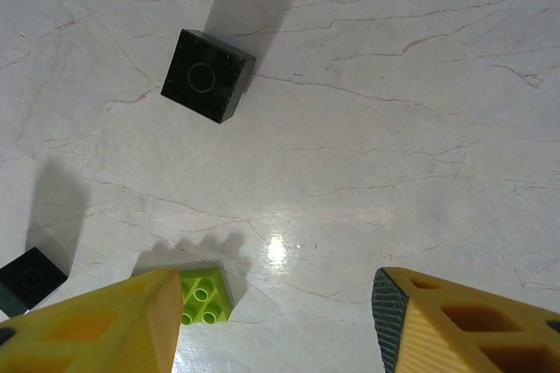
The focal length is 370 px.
(1) If paint floods the photo upward from the bottom, does the lime green lego @ (206, 302) stay clear of it longer than the square black brick @ (208, 77)?
Solution: No
(2) Would pushing the lime green lego @ (206, 302) toward the gripper mean moving it leftward in the camera's view?
Solution: No
(3) If this photo were flipped upside down, would the square black brick @ (208, 77) appear above the lime green lego @ (206, 302)?
Solution: No
